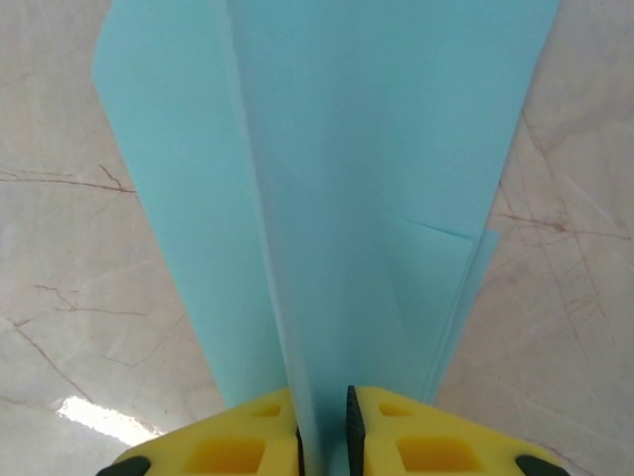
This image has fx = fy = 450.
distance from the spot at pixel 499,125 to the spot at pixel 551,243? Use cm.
About 2.7 centimeters apart.

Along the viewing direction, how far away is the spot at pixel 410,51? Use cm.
Around 9.5 centimeters.

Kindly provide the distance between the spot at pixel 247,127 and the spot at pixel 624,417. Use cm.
Somewhere around 10.0 centimeters.

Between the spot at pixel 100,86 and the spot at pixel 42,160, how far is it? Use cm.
roughly 2.2 centimeters

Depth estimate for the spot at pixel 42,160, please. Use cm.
About 10.4 centimeters.

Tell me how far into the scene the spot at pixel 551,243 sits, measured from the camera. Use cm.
Maybe 9.2 centimeters.

